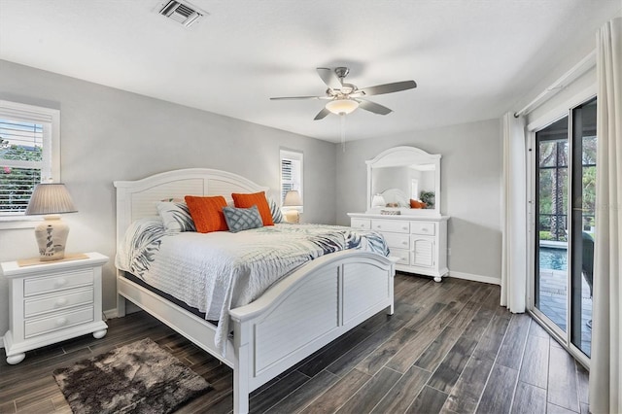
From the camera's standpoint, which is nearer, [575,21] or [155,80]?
[575,21]

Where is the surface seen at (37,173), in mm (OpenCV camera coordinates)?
(-2537, -311, 2748)

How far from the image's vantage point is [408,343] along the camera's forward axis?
2.57 m

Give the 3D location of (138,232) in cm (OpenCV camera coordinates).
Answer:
(-170, 25, 291)

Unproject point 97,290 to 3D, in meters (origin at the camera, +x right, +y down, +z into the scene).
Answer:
(-1.92, 0.75, 2.66)

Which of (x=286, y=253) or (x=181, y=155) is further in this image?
(x=181, y=155)

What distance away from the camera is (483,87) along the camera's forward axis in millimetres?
3135

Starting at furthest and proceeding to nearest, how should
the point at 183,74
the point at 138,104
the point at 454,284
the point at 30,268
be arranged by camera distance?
the point at 454,284
the point at 138,104
the point at 183,74
the point at 30,268

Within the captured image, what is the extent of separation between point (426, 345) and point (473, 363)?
0.38 metres

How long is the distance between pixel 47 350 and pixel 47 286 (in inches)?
22.5

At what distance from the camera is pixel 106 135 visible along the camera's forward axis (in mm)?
3092

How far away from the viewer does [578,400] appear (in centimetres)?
183

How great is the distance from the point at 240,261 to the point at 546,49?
2796 mm

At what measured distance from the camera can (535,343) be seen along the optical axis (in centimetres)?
257

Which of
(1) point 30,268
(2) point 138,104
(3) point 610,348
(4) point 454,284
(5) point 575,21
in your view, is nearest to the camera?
(3) point 610,348

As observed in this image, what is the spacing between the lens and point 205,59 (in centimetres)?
252

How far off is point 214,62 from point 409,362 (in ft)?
9.63

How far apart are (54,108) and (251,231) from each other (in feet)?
7.08

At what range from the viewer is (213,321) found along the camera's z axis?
190 centimetres

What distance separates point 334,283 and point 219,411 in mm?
1126

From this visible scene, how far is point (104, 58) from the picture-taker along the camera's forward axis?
2.49 meters

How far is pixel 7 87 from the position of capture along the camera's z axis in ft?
8.40

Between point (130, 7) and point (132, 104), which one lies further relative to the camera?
point (132, 104)
